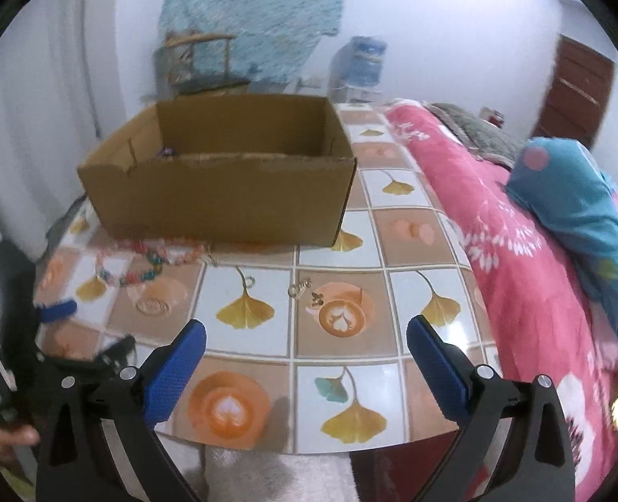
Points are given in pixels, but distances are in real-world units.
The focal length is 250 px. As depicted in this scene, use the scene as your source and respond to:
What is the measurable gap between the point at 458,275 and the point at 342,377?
18.7 cm

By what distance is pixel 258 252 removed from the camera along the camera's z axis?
283 mm

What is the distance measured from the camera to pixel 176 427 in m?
0.150

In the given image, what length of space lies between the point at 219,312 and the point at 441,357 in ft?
0.676

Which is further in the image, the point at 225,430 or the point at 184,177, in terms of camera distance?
the point at 184,177

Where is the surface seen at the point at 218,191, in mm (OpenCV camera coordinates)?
(-88, -58, 228)

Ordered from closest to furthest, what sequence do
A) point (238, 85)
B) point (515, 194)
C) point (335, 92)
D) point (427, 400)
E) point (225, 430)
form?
1. point (225, 430)
2. point (427, 400)
3. point (515, 194)
4. point (238, 85)
5. point (335, 92)

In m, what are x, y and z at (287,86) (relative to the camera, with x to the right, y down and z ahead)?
(-0.163, -1.290, 1.654)

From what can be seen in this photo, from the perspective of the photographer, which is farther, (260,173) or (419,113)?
(419,113)

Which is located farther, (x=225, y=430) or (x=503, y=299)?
(x=503, y=299)

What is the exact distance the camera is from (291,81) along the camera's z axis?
5.319 feet

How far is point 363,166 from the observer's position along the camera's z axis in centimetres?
41.4

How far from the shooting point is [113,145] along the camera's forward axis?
23.8 centimetres

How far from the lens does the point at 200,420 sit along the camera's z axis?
159 mm

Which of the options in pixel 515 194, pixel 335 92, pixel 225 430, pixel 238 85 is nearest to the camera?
pixel 225 430

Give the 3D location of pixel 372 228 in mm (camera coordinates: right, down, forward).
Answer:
(83, -30, 320)

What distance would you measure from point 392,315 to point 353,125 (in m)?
0.460

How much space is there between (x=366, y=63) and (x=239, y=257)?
178.9 centimetres

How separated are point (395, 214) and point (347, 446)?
289 mm

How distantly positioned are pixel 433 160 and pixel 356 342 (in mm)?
438

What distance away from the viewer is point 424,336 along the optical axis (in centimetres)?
9.2

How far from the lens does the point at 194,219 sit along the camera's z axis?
0.836 ft

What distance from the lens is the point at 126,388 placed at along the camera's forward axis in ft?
0.174
